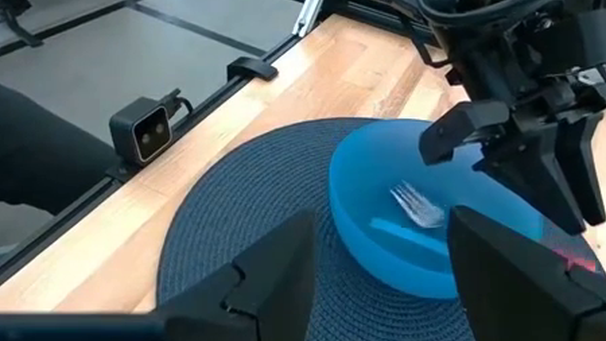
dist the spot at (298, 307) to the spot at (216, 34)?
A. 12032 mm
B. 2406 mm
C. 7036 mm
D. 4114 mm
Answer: B
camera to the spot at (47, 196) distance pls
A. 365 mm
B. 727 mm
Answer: B
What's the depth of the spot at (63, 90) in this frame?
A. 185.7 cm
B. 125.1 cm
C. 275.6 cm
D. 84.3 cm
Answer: A
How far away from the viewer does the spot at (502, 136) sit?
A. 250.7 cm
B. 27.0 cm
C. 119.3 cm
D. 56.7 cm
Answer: B
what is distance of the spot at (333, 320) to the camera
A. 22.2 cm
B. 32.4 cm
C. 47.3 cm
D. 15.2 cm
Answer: B
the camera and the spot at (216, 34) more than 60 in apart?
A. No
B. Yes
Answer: B
